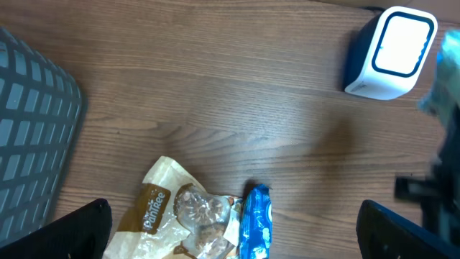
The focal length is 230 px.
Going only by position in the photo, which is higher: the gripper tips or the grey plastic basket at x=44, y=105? The grey plastic basket at x=44, y=105.
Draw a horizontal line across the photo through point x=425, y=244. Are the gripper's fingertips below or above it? Above.
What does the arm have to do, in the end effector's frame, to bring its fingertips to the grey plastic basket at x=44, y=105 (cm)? 22.3 cm left, then 2.3 cm down, then 18.9 cm forward.
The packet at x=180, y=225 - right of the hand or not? No.
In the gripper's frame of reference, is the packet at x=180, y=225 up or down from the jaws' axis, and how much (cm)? 20.9 cm down.
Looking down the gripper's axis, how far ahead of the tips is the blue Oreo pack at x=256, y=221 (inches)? About 7.2 in.
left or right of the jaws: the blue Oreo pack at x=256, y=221 Right.
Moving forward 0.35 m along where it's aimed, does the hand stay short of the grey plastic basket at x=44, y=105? No.
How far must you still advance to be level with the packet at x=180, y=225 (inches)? About 7.1 in.
